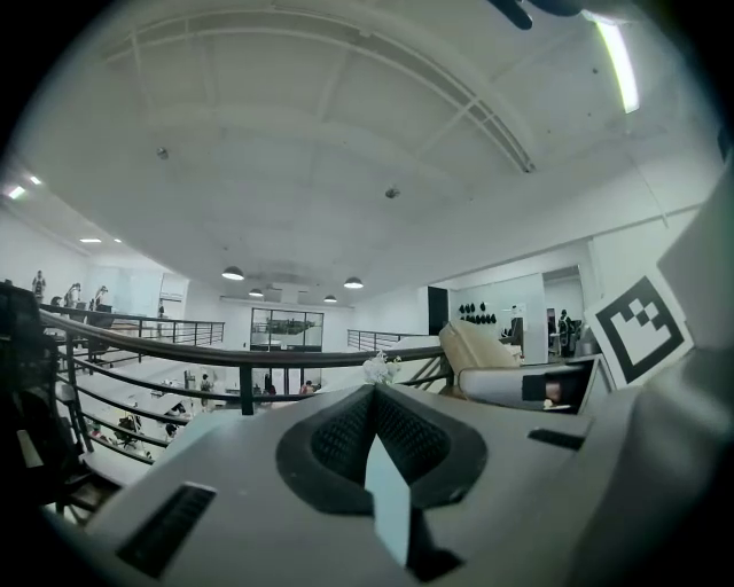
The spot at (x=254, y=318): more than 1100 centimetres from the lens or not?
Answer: no
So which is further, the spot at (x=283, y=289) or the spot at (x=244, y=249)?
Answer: The spot at (x=283, y=289) is the farther one.
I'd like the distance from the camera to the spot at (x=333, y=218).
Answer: It's 347 centimetres away.
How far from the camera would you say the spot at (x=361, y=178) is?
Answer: That's 253 centimetres.
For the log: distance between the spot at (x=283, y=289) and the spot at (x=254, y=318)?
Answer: I get 191 centimetres.
